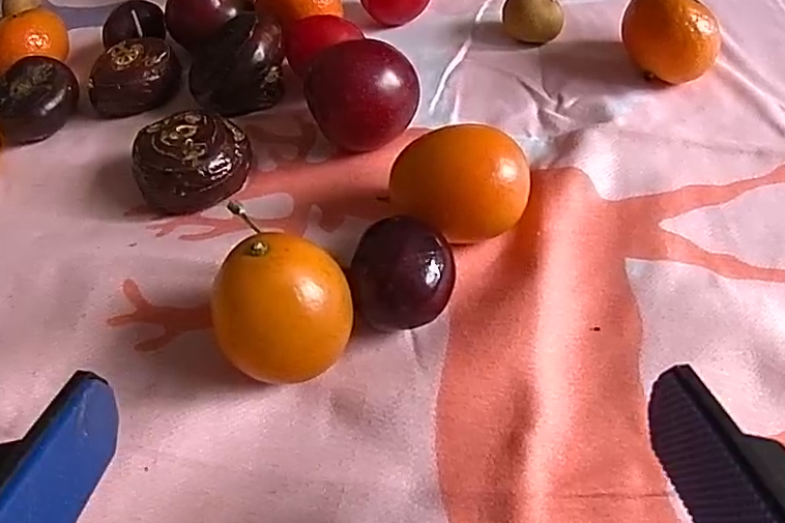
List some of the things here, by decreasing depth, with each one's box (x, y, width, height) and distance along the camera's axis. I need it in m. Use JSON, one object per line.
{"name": "dark brown chestnut", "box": [87, 36, 95, 82], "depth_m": 0.240}
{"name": "red cherry tomato", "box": [284, 13, 80, 63], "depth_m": 0.236}
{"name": "dark brown chestnut", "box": [188, 12, 96, 104], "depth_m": 0.221}
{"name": "dark brown chestnut", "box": [132, 111, 120, 103], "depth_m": 0.197}
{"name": "orange fruit", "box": [389, 124, 141, 120], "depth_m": 0.173}
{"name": "orange fruit", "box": [211, 232, 142, 151], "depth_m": 0.141}

